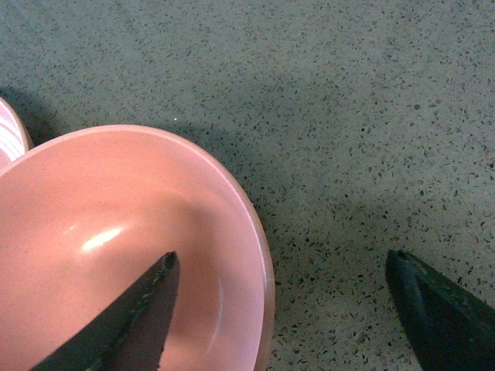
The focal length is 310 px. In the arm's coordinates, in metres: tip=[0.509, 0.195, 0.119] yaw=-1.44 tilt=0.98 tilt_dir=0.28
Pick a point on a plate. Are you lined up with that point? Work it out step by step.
Plate: pixel (8, 131)
Going straight down, the gripper lands at: (272, 258)
Error right in the image ~ -0.164 m
Error up in the image ~ 0.088 m
Image right, in the arm's axes = (cos(yaw), sin(yaw)) = (cos(-1.44), sin(-1.44)) = (0.130, -0.991)
Image up, in the arm's axes = (-sin(yaw), cos(yaw)) = (0.991, 0.130)
Move = error right * image right + error up * image up = -0.164 * (0.130, -0.991) + 0.088 * (0.991, 0.130) = (0.066, 0.174) m
New position = tip + move = (0.509, 0.195) + (0.066, 0.174) = (0.575, 0.369) m
Distance to move = sqrt(0.066**2 + 0.174**2) = 0.186 m
Lined up (within 0.02 m)? 0.186 >= 0.02, so no
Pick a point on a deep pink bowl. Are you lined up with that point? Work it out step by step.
Deep pink bowl: pixel (93, 224)
Going straight down, the gripper lands at: (272, 258)
Error right in the image ~ -0.094 m
Error up in the image ~ 0.027 m
Image right, in the arm's axes = (cos(yaw), sin(yaw)) = (cos(-1.44), sin(-1.44)) = (0.130, -0.991)
Image up, in the arm's axes = (-sin(yaw), cos(yaw)) = (0.991, 0.130)
Move = error right * image right + error up * image up = -0.094 * (0.130, -0.991) + 0.027 * (0.991, 0.130) = (0.015, 0.097) m
New position = tip + move = (0.509, 0.195) + (0.015, 0.097) = (0.524, 0.292) m
Distance to move = sqrt(0.015**2 + 0.097**2) = 0.098 m
Lined up (within 0.02 m)? 0.098 >= 0.02, so no
